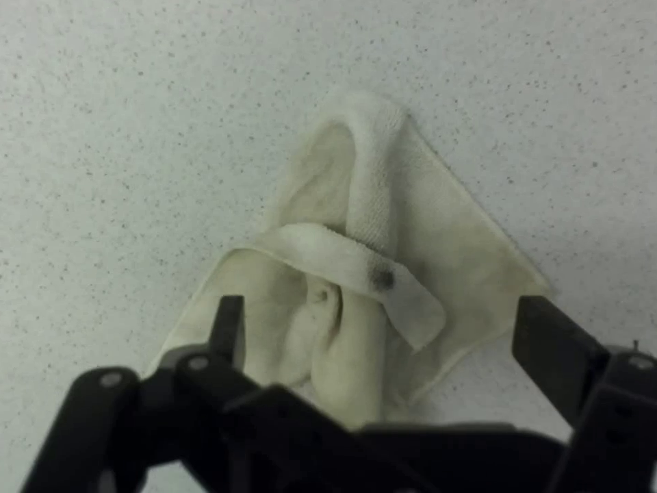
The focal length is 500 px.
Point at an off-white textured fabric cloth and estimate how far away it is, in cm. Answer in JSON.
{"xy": [382, 276], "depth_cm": 29.2}
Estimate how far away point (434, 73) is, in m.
0.277
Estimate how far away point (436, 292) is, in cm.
31.8
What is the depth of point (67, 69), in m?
0.273
